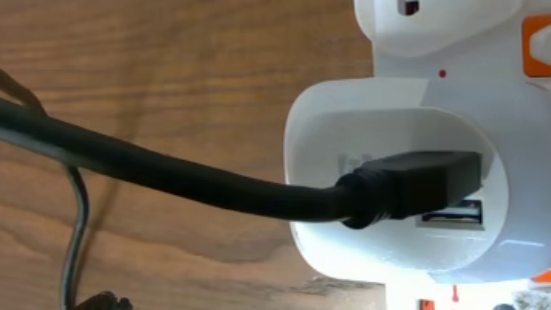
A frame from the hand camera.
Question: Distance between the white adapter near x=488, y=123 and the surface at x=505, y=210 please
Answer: The distance is about 1.8 cm.

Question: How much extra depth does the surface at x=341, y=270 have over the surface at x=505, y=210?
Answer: Something like 2.8 cm.

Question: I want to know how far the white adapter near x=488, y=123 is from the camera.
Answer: Close to 9.7 cm.

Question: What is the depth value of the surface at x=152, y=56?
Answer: 22.7 cm.

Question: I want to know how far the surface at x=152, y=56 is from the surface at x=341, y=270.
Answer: I'd say 14.3 cm.

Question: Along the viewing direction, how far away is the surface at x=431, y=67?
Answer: I'd estimate 13.2 cm.

